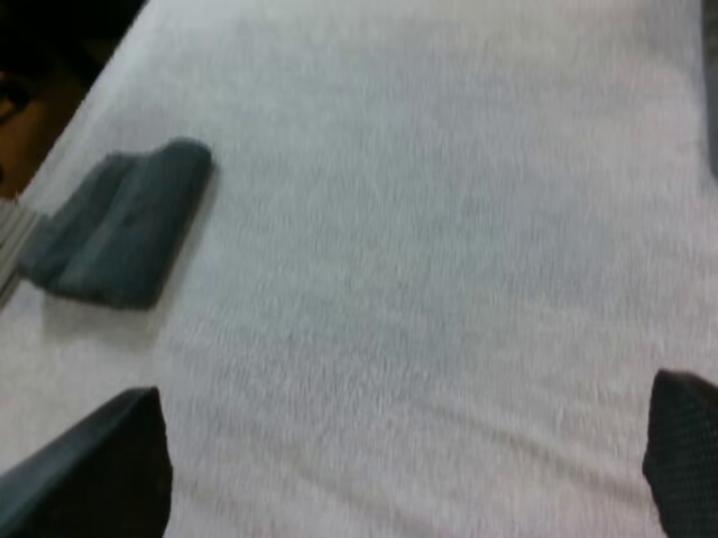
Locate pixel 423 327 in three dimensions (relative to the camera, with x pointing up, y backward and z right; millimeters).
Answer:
(-33, -462, 38)

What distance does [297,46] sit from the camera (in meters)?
0.64

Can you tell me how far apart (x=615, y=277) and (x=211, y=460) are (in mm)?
298

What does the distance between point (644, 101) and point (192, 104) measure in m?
0.41

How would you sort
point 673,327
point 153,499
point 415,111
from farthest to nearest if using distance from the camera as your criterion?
1. point 415,111
2. point 673,327
3. point 153,499

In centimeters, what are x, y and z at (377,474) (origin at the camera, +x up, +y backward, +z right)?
(-12.3, -43.0, 0.7)

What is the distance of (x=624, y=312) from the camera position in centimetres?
41.4

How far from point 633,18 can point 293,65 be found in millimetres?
291

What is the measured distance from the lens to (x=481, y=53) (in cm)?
54.6

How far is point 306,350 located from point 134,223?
20.8 cm

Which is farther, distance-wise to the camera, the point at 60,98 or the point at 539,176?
the point at 60,98

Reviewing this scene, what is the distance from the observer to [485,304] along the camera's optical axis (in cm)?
45.1

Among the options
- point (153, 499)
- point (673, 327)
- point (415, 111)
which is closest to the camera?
point (153, 499)

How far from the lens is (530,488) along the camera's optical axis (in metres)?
0.39

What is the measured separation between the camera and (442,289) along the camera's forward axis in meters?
0.47

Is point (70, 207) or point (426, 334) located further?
point (70, 207)

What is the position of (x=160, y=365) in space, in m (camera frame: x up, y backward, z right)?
(-0.068, -0.537, -0.161)

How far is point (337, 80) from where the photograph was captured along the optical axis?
0.60m

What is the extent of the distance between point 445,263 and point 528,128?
0.12m

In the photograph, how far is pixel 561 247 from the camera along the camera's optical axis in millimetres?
448

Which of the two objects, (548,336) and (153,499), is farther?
(548,336)

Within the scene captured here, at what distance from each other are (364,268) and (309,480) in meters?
0.15

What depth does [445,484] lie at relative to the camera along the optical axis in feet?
1.35
